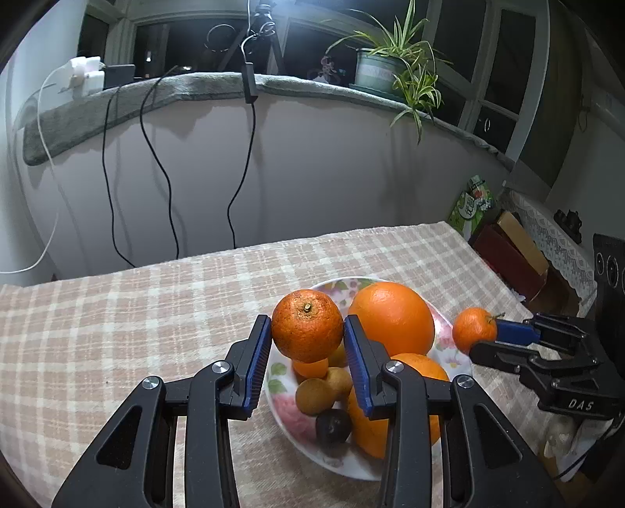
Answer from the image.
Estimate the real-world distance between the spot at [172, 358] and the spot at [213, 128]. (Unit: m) 0.327
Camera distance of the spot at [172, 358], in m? 0.165
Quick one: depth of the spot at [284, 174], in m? 0.430
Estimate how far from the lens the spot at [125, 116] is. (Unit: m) 0.227
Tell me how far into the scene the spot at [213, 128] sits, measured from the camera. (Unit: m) 0.317
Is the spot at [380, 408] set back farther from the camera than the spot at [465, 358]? no
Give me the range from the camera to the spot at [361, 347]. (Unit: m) 0.091
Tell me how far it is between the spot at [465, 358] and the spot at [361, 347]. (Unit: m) 0.157
